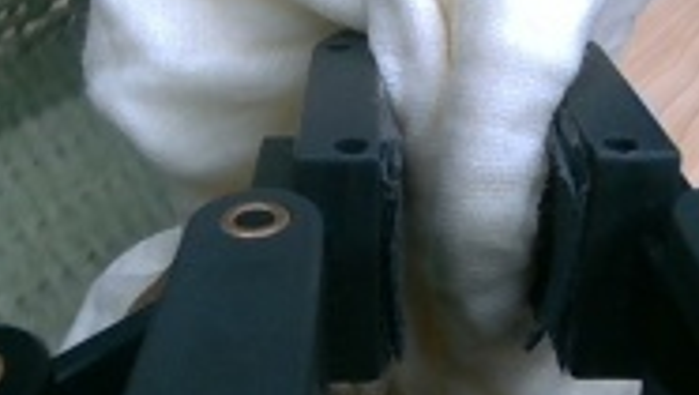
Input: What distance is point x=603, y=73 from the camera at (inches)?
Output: 3.7 in
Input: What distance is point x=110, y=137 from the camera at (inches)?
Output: 13.9 in
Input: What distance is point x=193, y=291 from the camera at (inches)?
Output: 2.6 in
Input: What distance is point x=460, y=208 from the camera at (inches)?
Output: 3.7 in
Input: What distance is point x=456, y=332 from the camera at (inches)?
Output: 4.1 in
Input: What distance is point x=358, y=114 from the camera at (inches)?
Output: 3.4 in
